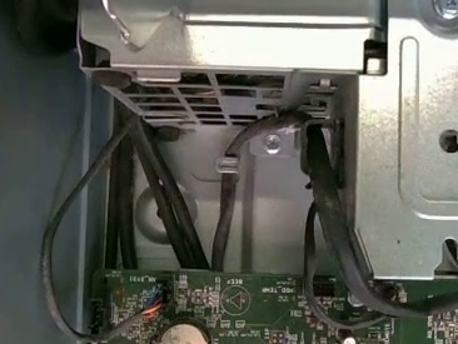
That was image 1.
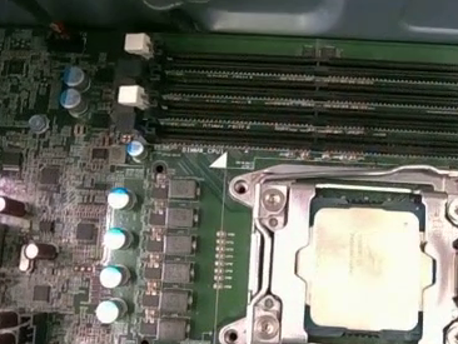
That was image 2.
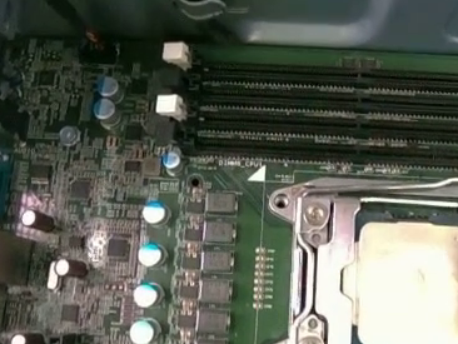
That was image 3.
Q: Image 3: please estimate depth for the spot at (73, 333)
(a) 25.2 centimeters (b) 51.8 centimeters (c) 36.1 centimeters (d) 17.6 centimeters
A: (d) 17.6 centimeters
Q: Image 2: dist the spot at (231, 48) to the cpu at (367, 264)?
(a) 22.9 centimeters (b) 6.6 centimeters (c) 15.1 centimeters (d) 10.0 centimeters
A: (d) 10.0 centimeters
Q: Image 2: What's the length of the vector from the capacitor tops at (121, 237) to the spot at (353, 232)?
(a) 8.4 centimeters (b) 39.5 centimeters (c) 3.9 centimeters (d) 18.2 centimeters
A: (a) 8.4 centimeters
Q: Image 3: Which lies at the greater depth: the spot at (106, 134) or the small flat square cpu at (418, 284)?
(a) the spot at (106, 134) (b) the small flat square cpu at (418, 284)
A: (a) the spot at (106, 134)
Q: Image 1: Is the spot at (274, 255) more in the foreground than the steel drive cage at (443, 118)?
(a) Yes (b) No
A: (b) No
